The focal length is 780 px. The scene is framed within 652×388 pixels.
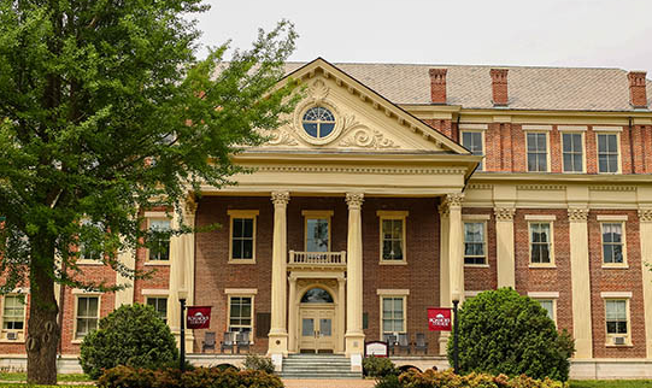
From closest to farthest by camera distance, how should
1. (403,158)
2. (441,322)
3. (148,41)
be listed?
(148,41) → (441,322) → (403,158)

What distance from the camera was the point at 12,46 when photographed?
15.7m

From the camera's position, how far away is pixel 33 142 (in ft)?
52.9

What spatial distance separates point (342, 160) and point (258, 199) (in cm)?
529

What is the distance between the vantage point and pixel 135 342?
2616 cm

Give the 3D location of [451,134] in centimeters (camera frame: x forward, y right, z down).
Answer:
(4001, 641, -305)

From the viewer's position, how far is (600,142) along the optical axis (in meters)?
40.7

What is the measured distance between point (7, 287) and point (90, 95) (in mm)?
5059

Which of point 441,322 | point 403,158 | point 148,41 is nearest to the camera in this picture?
point 148,41

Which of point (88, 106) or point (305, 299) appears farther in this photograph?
point (305, 299)

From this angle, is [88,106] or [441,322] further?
[441,322]

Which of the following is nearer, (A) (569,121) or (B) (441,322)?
(B) (441,322)

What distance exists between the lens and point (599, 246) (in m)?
39.3

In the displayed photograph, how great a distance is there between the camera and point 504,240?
1531 inches

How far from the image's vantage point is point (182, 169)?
63.1ft

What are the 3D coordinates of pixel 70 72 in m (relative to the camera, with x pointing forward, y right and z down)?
(16.38, -5.31, -2.52)

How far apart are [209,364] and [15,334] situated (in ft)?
34.9

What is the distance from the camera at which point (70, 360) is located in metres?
36.9

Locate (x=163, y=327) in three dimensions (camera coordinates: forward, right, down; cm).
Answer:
(2713, -563, 461)

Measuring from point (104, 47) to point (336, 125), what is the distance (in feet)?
66.5

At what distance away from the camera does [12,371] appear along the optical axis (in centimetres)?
3689

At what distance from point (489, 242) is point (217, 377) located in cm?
2040

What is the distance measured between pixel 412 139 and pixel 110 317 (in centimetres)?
1627
